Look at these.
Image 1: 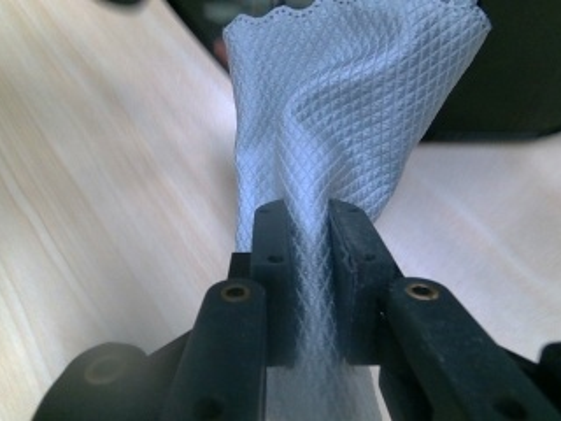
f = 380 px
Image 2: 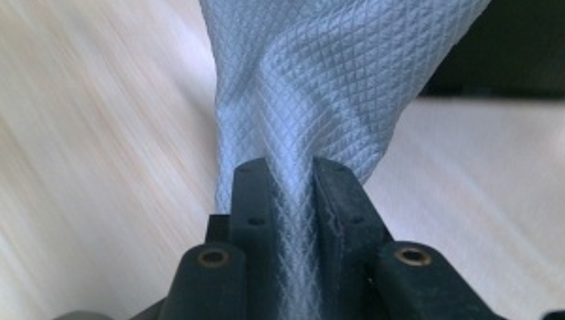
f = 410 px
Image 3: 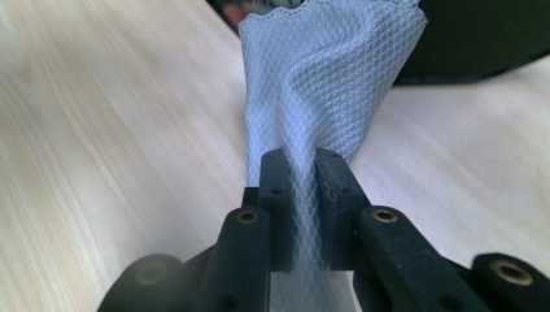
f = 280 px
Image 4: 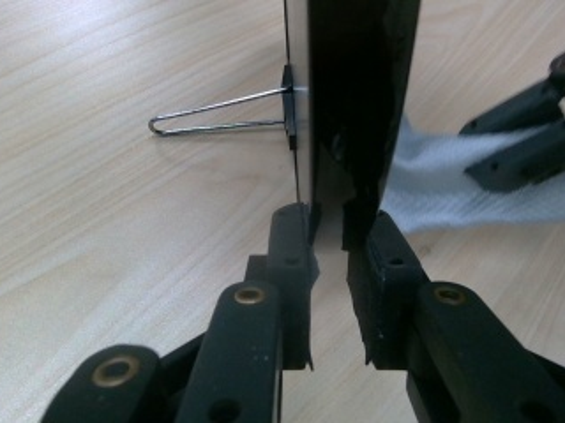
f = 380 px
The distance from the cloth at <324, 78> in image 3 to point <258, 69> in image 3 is 2.8 cm.
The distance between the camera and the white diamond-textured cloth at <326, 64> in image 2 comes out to 9.8 cm.
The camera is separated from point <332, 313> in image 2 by 7.8 cm.
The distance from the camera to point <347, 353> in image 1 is 7.9 cm.
